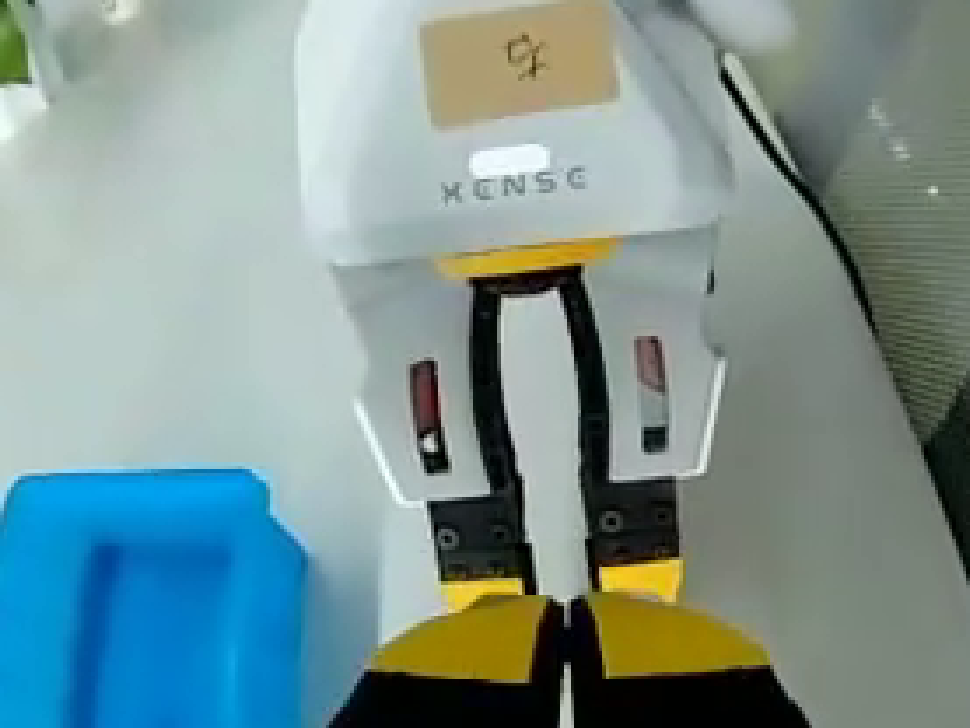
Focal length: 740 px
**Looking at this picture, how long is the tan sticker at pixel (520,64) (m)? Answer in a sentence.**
The longest measurement of the tan sticker at pixel (520,64) is around 0.024m.

